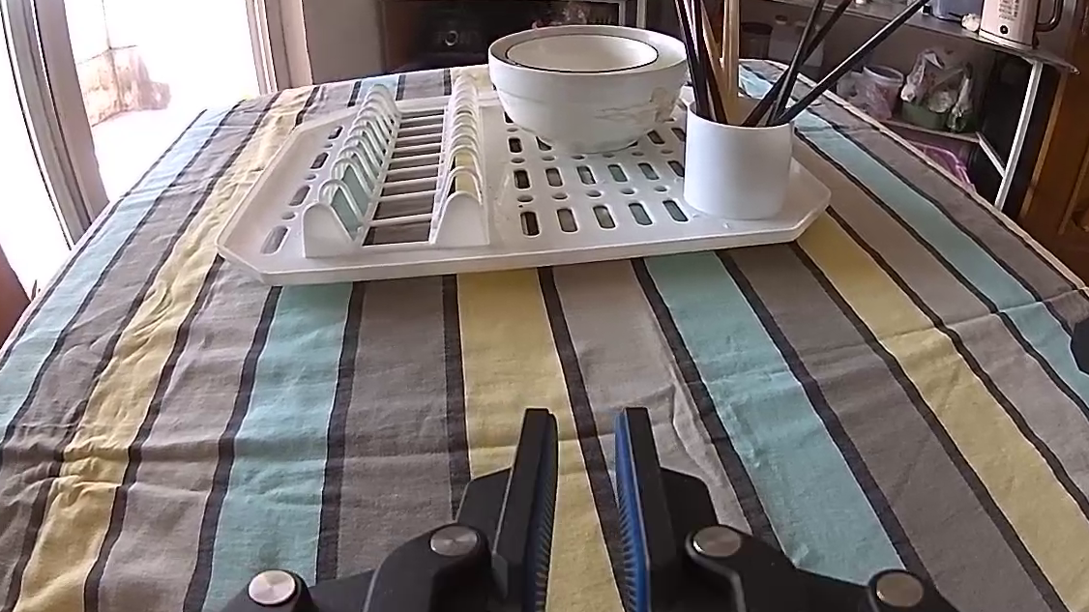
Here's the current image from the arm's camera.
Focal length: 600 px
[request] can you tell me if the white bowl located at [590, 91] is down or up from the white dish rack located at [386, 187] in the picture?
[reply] Up
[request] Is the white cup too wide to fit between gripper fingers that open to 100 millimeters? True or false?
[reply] False
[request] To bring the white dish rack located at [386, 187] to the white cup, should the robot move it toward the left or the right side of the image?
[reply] Right
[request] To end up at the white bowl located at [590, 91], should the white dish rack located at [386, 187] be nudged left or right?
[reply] Right
